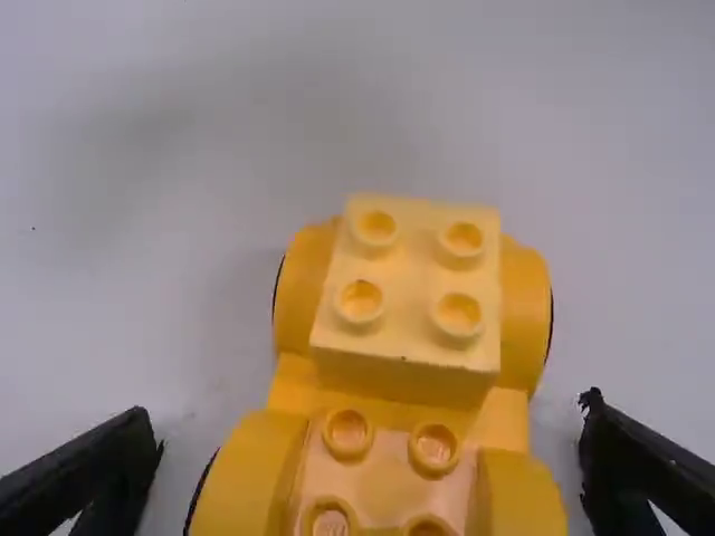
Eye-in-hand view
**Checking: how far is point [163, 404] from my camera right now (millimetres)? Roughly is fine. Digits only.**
107

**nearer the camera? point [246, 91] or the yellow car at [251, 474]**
yellow car at [251, 474]

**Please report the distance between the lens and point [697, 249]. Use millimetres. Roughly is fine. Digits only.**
134

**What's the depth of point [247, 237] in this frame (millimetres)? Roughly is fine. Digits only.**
138

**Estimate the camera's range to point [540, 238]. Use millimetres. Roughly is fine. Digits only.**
137

